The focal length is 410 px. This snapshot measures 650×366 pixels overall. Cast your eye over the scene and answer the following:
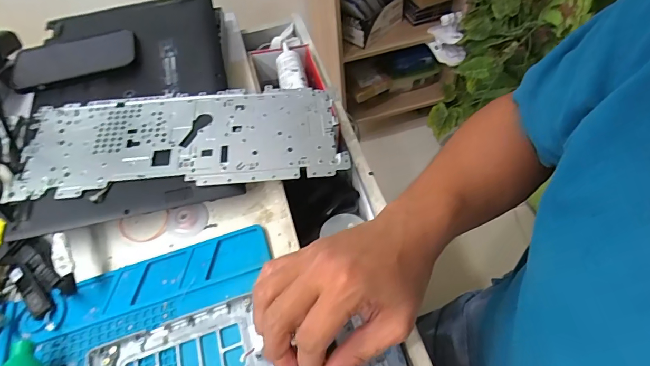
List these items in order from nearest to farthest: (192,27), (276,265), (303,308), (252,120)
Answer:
1. (303,308)
2. (276,265)
3. (252,120)
4. (192,27)

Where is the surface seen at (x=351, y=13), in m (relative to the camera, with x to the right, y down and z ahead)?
(0.073, -0.472, 1.131)

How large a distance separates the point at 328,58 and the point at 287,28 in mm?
485

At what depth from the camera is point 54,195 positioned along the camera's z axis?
41.5cm

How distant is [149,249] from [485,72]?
74.6cm

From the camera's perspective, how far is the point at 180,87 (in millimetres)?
494

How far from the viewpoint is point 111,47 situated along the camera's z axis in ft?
1.736

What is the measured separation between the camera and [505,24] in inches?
39.80

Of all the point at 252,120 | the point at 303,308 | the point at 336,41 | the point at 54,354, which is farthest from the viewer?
the point at 336,41

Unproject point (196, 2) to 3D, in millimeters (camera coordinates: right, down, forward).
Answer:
(-187, -261, 591)

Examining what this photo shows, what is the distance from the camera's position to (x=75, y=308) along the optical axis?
38.6 centimetres

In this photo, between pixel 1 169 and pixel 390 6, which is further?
pixel 390 6

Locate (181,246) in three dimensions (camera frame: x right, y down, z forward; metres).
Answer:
(-0.149, 0.066, 0.425)

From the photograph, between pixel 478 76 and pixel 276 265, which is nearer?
pixel 276 265

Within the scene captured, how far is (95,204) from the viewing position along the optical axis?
0.411 m

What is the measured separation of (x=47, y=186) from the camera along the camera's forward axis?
1.390 ft

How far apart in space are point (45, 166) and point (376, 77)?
1.059 metres

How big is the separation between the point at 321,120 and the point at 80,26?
37.9 cm

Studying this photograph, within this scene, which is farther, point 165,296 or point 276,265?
point 165,296

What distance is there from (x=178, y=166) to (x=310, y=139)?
0.144 m

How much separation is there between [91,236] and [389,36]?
1046 millimetres

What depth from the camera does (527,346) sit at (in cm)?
30.3

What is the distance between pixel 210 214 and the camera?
0.440 m
